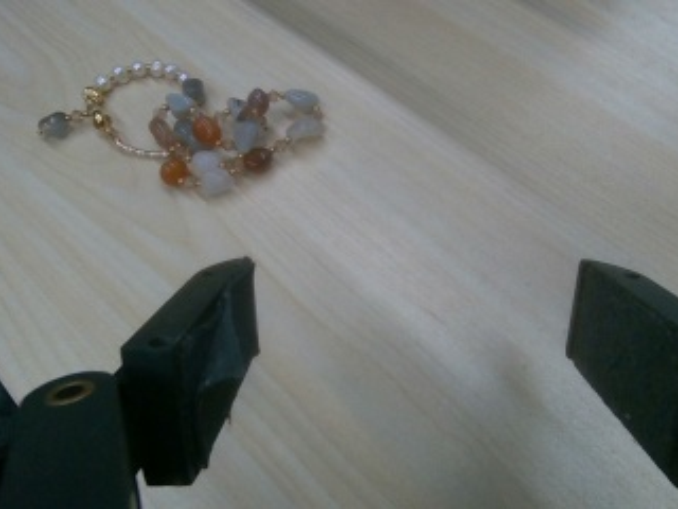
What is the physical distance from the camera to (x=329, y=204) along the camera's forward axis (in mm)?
145

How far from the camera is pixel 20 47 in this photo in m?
0.189

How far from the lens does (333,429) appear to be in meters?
0.118

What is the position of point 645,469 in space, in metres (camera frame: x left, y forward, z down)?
(-0.075, 0.107, 0.053)

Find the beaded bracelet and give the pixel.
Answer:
[195, 132]

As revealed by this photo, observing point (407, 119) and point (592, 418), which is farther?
point (407, 119)

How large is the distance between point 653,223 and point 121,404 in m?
0.146

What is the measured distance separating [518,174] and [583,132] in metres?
0.029

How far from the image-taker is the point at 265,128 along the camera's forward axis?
15.9cm

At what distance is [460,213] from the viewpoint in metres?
0.140

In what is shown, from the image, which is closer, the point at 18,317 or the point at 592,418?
the point at 592,418

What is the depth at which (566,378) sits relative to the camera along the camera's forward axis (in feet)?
0.384

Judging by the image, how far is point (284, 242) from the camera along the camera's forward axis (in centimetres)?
14.1

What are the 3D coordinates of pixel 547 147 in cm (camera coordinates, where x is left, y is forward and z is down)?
(-6.9, 14.7, -3.5)

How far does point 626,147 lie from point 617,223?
30 millimetres

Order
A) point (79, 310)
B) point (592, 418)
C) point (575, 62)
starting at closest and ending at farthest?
point (592, 418)
point (79, 310)
point (575, 62)

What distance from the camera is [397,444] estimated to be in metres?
0.115

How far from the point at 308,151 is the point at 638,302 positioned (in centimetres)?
11.0
